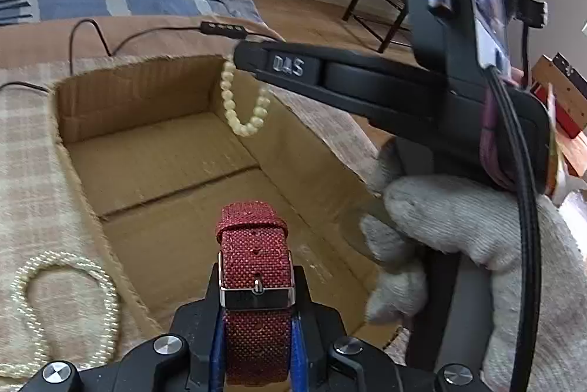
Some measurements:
The red woven-strap watch near (255, 265): how wide?
19 mm wide.
What is the Euclidean distance between the red woven-strap watch near (255, 265) and the cardboard box near (151, 156)?
It comes to 213 mm.
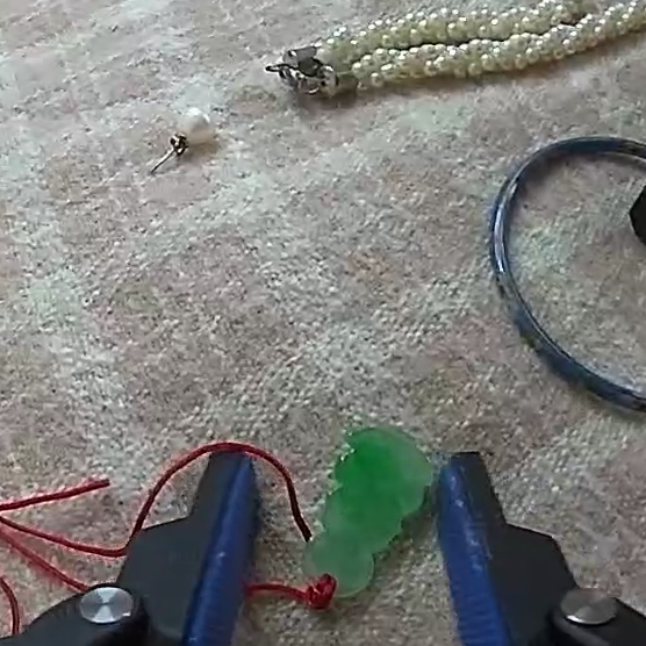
The green jade pendant near (380, 476): how wide?
14 mm wide.
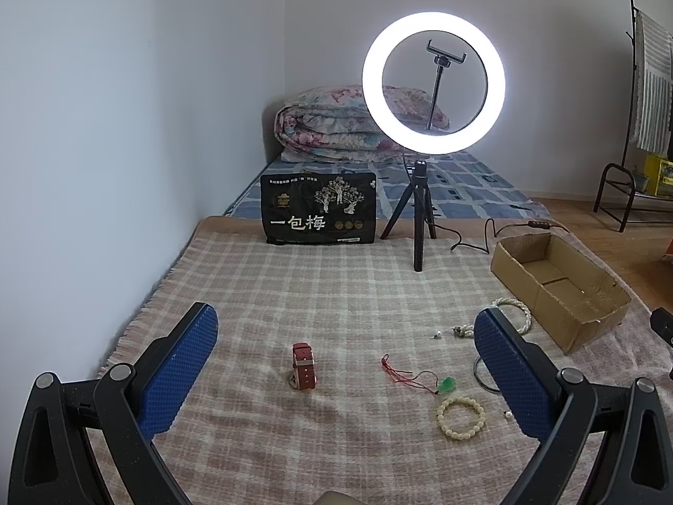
The black printed bag near (304, 209): how wide?
142 mm wide.
